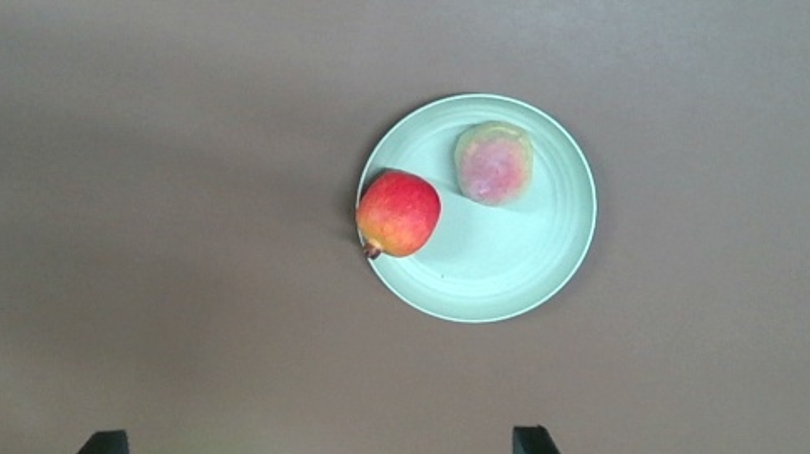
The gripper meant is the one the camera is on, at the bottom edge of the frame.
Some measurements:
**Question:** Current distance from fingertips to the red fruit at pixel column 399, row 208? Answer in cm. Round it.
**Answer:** approx. 41 centimeters

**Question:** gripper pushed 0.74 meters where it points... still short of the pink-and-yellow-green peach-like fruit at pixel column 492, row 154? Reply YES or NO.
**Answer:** NO

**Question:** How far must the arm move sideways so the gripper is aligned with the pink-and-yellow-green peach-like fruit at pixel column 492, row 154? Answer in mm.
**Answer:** right 125 millimeters

